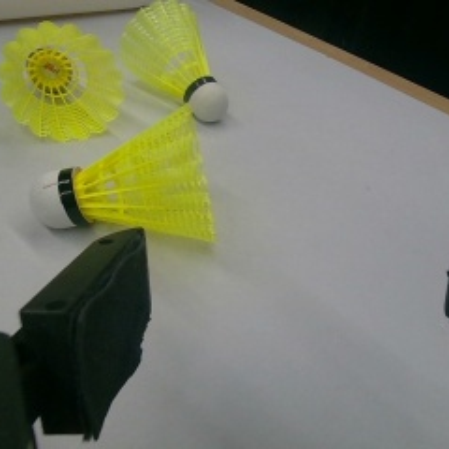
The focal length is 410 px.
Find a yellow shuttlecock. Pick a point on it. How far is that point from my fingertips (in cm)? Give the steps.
Where the fingertips would meet: at (295, 255), depth ≈ 11.2 cm
Yellow shuttlecock: at (60, 77), depth ≈ 24.1 cm
Ahead = object depth − fingertip depth = 24.1 − 11.2 = 12.9 cm
Right of the fingertips ≈ -12.9 cm
Down from the fingertips ≈ -9.7 cm
Total distance = √(ahead² + right² + down²) = √(12.9² + (-12.9)² + (-9.7)²) = 20.7 cm
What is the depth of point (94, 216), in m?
0.181
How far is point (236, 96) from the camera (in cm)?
32.4
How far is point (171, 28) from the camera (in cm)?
27.4
